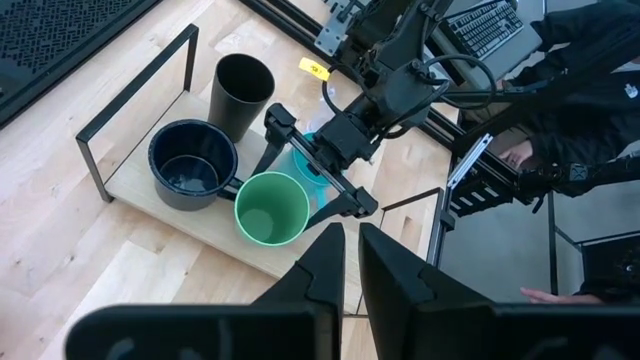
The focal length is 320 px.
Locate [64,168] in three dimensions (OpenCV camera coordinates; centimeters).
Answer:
(-35.1, -2.0, 43.6)

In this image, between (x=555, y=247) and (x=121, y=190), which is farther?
(x=555, y=247)

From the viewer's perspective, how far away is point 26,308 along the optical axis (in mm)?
370

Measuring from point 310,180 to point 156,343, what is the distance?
417 mm

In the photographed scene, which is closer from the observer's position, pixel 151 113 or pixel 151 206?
pixel 151 206

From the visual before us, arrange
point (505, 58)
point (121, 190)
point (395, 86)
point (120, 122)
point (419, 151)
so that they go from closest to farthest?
point (395, 86)
point (121, 190)
point (120, 122)
point (419, 151)
point (505, 58)

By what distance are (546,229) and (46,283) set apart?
2.978 meters

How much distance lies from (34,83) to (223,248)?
347 mm

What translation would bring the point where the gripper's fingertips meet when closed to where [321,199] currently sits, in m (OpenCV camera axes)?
(-0.012, 0.006, 0.379)

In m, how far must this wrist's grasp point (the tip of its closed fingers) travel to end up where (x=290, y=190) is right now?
0.306

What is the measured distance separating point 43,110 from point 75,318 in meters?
0.289

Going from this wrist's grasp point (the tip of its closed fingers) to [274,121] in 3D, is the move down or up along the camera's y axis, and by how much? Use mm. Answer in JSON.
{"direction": "up", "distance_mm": 93}

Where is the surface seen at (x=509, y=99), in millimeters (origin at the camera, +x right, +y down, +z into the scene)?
(397, -178, 683)

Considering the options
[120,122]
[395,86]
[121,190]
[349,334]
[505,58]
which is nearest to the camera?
[395,86]

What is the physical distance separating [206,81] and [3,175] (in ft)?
1.036

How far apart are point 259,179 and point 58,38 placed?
0.454 metres

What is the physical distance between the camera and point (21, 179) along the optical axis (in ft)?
1.348

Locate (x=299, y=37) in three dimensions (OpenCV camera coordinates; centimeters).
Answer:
(-5.2, -32.8, 72.8)

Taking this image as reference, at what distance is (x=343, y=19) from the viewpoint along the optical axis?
803 millimetres

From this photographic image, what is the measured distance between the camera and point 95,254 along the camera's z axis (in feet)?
1.368

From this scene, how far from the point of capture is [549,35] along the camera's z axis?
3.990 feet

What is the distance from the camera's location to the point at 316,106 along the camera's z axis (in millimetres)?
685

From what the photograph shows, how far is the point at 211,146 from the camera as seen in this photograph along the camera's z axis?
0.441m

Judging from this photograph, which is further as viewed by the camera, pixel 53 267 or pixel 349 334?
pixel 349 334

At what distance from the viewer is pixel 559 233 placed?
257.6 cm

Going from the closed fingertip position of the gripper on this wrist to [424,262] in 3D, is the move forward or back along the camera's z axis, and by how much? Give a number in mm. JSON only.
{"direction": "back", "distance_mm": 34}

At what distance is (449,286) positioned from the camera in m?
0.064
